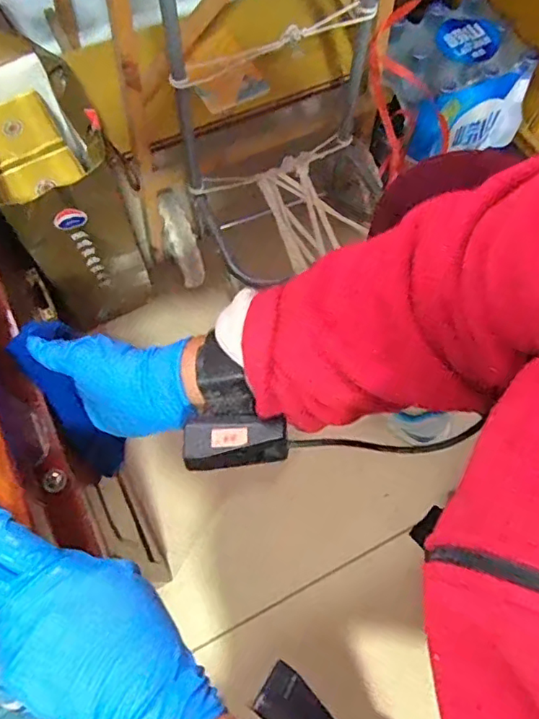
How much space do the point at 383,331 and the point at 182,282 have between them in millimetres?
588

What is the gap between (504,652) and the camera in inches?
7.79

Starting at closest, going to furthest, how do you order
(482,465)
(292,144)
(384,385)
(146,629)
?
1. (482,465)
2. (146,629)
3. (384,385)
4. (292,144)

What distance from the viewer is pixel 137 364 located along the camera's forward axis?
0.412 meters

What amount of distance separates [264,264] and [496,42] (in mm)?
517

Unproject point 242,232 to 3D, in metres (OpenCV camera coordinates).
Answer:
(-0.052, -0.241, 1.027)

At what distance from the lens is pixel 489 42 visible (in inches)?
29.71

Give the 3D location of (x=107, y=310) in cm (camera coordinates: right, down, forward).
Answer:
(-25.0, -7.7, 84.9)

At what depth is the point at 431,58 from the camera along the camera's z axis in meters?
0.756

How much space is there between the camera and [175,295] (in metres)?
0.874

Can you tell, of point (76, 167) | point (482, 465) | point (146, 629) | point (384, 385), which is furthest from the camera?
point (76, 167)

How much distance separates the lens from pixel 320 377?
1.142 feet

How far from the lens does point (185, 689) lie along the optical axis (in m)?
0.295

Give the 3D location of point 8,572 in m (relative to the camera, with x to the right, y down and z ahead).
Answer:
(-0.152, 0.123, 0.326)

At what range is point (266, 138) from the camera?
77.4 cm

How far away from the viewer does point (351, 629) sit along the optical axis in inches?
29.54

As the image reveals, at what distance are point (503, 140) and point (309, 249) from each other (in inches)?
15.32

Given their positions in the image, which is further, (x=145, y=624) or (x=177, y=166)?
(x=177, y=166)

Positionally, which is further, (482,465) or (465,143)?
(465,143)

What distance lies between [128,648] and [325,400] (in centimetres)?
17.8

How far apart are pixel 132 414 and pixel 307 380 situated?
0.153 meters

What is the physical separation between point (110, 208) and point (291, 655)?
2.005ft
